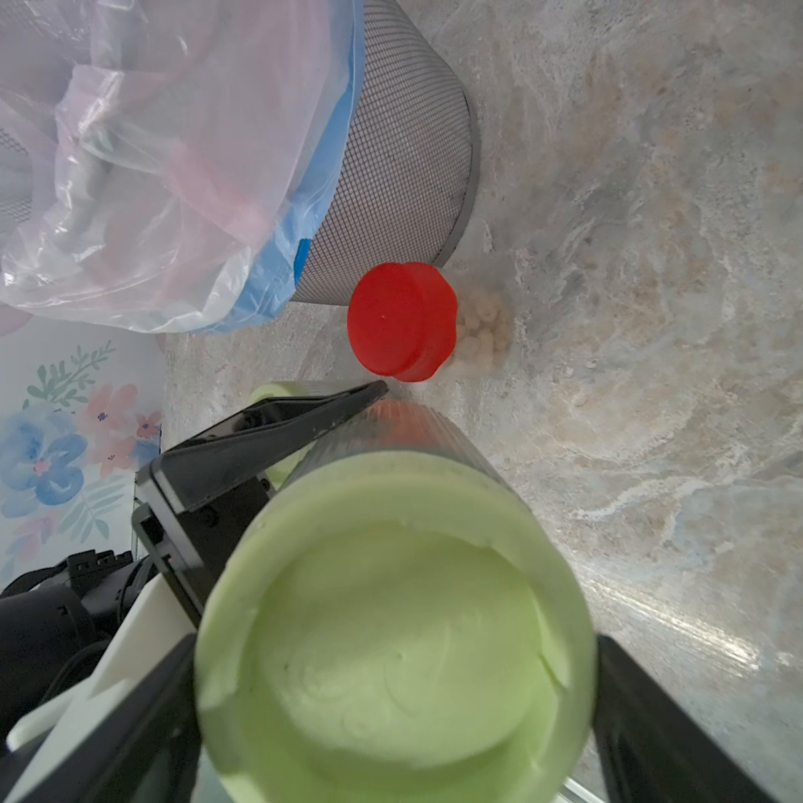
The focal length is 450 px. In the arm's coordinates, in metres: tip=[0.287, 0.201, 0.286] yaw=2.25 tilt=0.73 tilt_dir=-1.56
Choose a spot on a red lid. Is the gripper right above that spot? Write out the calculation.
Red lid: at (400, 331)
Where the gripper would land: (409, 658)
Offset right in the picture ≈ -0.108 m
Offset up in the picture ≈ 0.084 m
Picture right, in the arm's axes = (cos(yaw), sin(yaw)) = (cos(2.25), sin(2.25)) = (-0.628, 0.778)
Picture up, in the arm's axes = (-sin(yaw), cos(yaw)) = (-0.778, -0.628)
Move = offset right × picture right + offset up × picture up = -0.108 × (-0.628, 0.778) + 0.084 × (-0.778, -0.628) = (0.002, -0.137) m
Goal = tip + move = (0.287, 0.201) + (0.002, -0.137) = (0.289, 0.064) m
Length of the move = √(0.002² + (-0.137)²) = 0.137 m
Lined up (within 0.02 m)? 0.137 ≥ 0.02, so no
